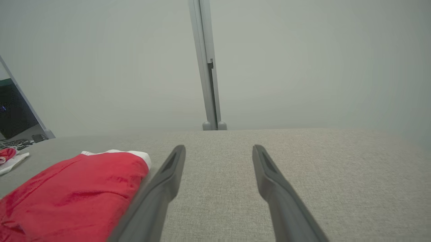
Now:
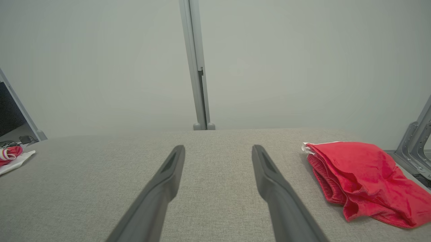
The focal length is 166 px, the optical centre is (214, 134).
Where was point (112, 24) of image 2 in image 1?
[115, 15]
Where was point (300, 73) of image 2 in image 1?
[325, 63]
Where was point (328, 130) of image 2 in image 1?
[366, 131]
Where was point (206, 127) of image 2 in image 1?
[216, 127]
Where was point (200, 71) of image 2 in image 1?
[210, 64]
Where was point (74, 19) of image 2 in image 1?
[76, 12]
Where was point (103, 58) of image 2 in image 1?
[107, 53]
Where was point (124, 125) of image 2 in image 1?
[130, 124]
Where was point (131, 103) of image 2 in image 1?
[136, 101]
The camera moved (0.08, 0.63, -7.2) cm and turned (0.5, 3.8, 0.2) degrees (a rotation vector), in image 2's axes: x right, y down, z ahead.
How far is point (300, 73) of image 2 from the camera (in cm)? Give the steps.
Same point in image 1: (325, 63)
Lens distortion: small
Without the rotation = (325, 63) rotated by (-0.5, -3.8, -0.2) degrees = (309, 67)
Shift in x = 309 − 300 = 9 px, too small to triangulate
Depth ≈ 67.3 cm
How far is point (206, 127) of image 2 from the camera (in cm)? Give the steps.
Same point in image 1: (216, 127)
Lens distortion: small
Without the rotation = (216, 127) rotated by (-0.5, -3.8, -0.2) degrees = (205, 128)
Shift in x = 205 − 206 = -1 px, too small to triangulate
Depth ≈ 87.1 cm
